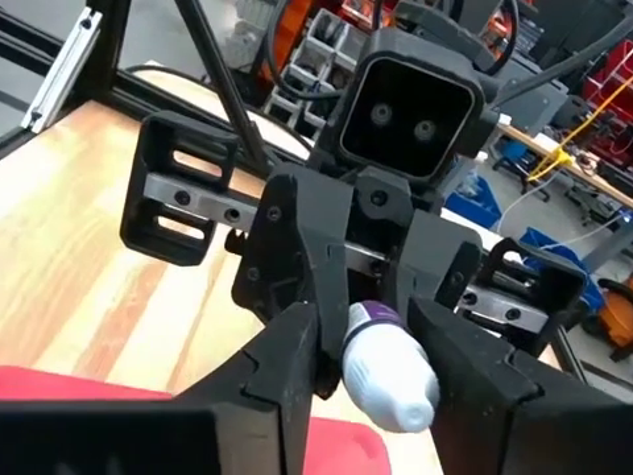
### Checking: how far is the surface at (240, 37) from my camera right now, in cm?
Depth: 227.4 cm.

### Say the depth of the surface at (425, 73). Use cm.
I'd say 15.9 cm.

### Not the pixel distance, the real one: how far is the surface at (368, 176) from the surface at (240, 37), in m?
My estimate is 2.391 m.

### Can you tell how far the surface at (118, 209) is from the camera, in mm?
Estimated at 419 mm.

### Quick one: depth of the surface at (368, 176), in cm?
Approximately 16.6 cm.

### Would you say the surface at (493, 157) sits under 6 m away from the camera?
Yep

